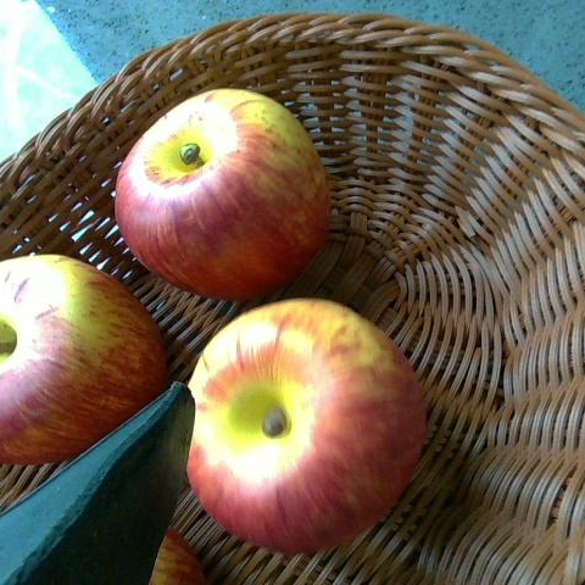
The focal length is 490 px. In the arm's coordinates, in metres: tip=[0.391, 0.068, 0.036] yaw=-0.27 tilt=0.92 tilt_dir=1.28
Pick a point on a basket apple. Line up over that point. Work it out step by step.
Basket apple: at (223, 204)
Where the gripper would land: (373, 415)
Offset right in the image: about -0.045 m
Offset up in the image: about 0.064 m
Image right, in the arm's axes = (cos(yaw), sin(yaw)) = (cos(-0.27), sin(-0.27)) = (0.964, -0.267)
Image up, in the arm's axes = (-sin(yaw), cos(yaw)) = (0.267, 0.964)
Move = offset right * image right + offset up * image up = -0.045 * (0.964, -0.267) + 0.064 * (0.267, 0.964) = (-0.026, 0.074) m
New position = tip + move = (0.391, 0.068) + (-0.026, 0.074) = (0.365, 0.142) m
Length of the move = sqrt((-0.026)^2 + 0.074^2) = 0.078 m
Lined up before the move (within 0.02 m)? 0.078 >= 0.02, so no
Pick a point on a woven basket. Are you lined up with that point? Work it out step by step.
Woven basket: at (496, 238)
Where the gripper would land: (373, 415)
Offset right in the image: about 0.059 m
Offset up in the image: about 0.085 m
Image right, in the arm's axes = (cos(yaw), sin(yaw)) = (cos(-0.27), sin(-0.27)) = (0.964, -0.267)
Image up, in the arm's axes = (-sin(yaw), cos(yaw)) = (0.267, 0.964)
Move = offset right * image right + offset up * image up = 0.059 * (0.964, -0.267) + 0.085 * (0.267, 0.964) = (0.080, 0.066) m
New position = tip + move = (0.391, 0.068) + (0.080, 0.066) = (0.471, 0.134) m
Length of the move = sqrt(0.080^2 + 0.066^2) = 0.104 m
Lined up (within 0.02 m)? 0.104 >= 0.02, so no
